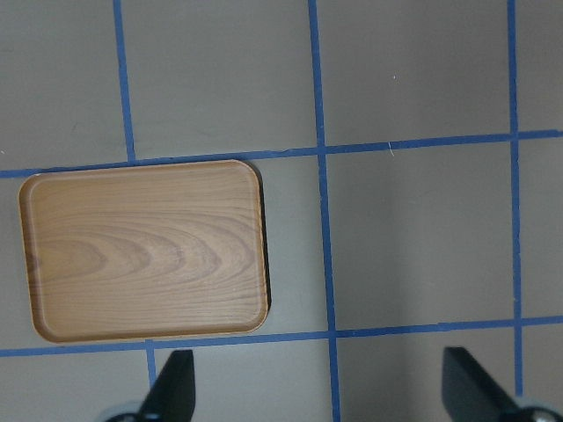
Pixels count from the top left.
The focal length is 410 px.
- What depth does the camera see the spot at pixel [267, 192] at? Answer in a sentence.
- Its depth is about 0.524 m.
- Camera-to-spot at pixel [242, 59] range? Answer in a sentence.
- I'd estimate 0.512 m.
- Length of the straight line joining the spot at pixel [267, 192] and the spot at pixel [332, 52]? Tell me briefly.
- Around 0.193 m.
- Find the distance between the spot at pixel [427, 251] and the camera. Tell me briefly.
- Maybe 0.527 m.
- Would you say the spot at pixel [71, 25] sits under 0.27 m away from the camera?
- no
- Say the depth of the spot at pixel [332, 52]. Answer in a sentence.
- The camera is 0.509 m from the spot at pixel [332, 52].
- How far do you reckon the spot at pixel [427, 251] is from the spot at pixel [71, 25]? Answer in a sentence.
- I'd say 0.538 m.
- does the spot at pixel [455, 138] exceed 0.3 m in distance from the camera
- yes
